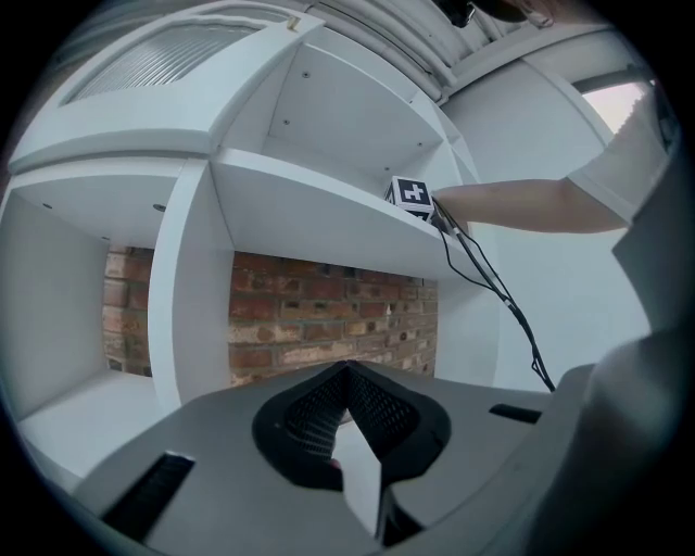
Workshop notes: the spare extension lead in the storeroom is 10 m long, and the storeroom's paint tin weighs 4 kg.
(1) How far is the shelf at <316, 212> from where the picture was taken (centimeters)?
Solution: 15.6 centimetres
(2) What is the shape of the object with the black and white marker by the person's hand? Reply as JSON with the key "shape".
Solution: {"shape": "cube"}
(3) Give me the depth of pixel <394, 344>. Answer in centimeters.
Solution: 59.8 centimetres
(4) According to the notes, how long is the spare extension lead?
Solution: The spare extension lead is 10 m long.
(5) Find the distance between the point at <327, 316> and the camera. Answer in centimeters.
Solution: 45.8 centimetres
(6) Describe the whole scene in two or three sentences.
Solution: A fisheye view looks past a dark gripper at a white shelving unit with mostly empty compartments, with brickwork showing through the lower openings. On the right, a person's arm reaches toward a box with a black and white marker on it, and dark cables hang nearby. A ribbed, see-through panel in a white frame is at the upper left.
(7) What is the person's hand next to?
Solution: The hand is next to a box with a black and white marker on it.
